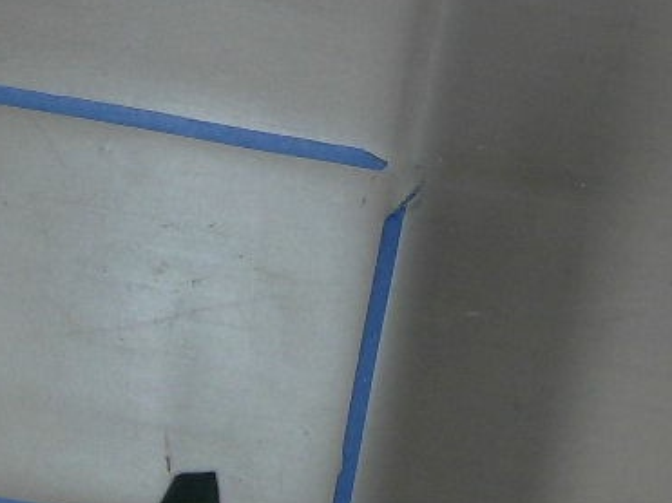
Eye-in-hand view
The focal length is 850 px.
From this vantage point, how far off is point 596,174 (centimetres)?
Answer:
43.6
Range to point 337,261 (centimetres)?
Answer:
46.0
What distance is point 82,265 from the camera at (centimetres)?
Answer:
47.3
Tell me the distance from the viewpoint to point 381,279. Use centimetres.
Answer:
46.0
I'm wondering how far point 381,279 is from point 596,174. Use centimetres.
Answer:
12.8
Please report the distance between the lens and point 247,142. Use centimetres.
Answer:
44.8
